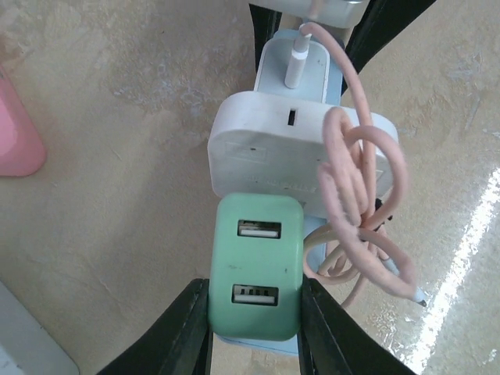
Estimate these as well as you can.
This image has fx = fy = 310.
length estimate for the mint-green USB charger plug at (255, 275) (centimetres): 3.9
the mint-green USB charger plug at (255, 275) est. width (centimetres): 2.5
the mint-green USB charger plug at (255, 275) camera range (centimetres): 8.3
